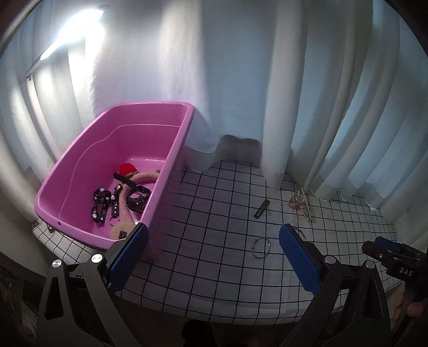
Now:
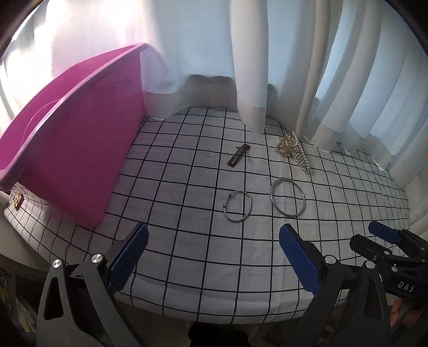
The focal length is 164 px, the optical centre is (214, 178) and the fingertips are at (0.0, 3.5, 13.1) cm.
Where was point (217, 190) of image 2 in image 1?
[247, 236]
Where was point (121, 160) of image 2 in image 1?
[172, 208]
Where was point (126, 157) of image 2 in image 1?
[175, 205]
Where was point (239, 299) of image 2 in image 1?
[260, 307]
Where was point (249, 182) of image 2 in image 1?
[269, 230]
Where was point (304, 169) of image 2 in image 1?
[307, 218]
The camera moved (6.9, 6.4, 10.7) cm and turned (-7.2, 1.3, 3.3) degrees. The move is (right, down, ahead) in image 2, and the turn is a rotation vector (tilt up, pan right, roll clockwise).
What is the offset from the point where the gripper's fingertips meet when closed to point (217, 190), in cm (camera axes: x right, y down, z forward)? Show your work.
In image 1: (247, 236)
Lens distortion: too large to triangulate
Depth by eye ≈ 26.3 cm
Right of the camera = (x - centre x) · depth / focal length = (217 - 214) · 26.3 / 164 = 0.5 cm
Down from the camera = (y - centre y) · depth / focal length = (190 - 178) · 26.3 / 164 = 1.9 cm
From the fingertips = (right, down, depth) - fingertips = (0.5, 1.9, 26.3) - (0.0, 3.5, 13.1) = (0.5, -1.6, 13.2) cm
Between the fingers? no
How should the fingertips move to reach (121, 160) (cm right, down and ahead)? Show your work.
In image 1: (172, 208)
Lens distortion: too large to triangulate
Depth by eye ≈ 26.8 cm
Right of the camera ≈ -17.3 cm
Down from the camera ≈ -3.3 cm
From the fingertips = (right, down, depth) - fingertips = (-17.3, -3.3, 26.8) - (0.0, 3.5, 13.1) = (-17.3, -6.8, 13.7) cm
Between the fingers? no
